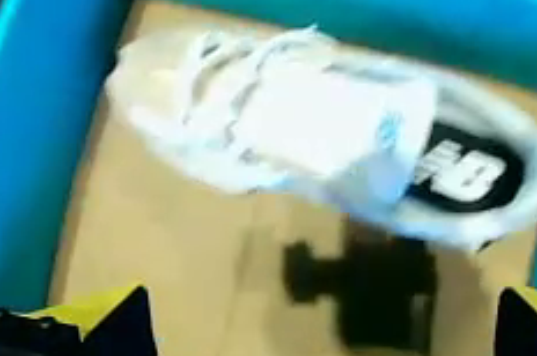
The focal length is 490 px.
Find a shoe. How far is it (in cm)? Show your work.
Location: (327, 123)
Opposite edges: (319, 202), (359, 47)
Size in the image = sqrt((359 - 319)^2 + (202 - 47)^2) = 160 px
Real size ≈ 8.3 cm
Distance from the camera = focal length * real size / size in the image = 490 * 8.3 / 160 = 25.4 cm
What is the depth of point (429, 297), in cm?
33.1
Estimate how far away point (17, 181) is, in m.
0.26
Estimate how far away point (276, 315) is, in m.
0.33
